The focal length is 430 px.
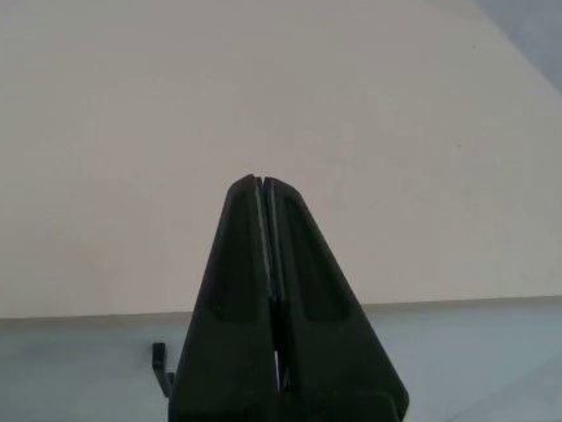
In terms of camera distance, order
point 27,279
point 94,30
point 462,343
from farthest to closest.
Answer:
1. point 94,30
2. point 462,343
3. point 27,279

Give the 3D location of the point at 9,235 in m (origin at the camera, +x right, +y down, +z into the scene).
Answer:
(-0.216, 0.020, 0.317)

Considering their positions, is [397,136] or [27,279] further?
[397,136]

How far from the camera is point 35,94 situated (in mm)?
421

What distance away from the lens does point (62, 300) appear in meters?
0.295

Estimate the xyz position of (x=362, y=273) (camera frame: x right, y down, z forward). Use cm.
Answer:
(6.3, 4.9, 34.4)

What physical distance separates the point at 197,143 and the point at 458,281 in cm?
25.5

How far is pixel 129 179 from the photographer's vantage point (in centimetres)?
36.8

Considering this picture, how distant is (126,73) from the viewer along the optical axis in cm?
46.2

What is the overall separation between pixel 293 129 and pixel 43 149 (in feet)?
0.800

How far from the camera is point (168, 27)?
0.529m

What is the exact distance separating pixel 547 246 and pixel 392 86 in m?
0.226

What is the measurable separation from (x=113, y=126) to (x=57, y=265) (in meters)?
0.159

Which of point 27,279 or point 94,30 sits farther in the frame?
point 94,30

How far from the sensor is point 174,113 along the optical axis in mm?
429

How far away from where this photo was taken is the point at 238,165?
0.395 m

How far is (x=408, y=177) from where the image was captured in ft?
1.349

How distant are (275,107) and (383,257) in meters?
0.198

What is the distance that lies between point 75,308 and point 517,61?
0.561 meters

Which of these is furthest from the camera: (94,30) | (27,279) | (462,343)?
(94,30)

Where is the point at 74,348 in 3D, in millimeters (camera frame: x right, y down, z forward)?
(-164, 110, 322)

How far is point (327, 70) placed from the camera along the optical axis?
1.661ft

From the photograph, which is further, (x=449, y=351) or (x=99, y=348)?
(x=449, y=351)
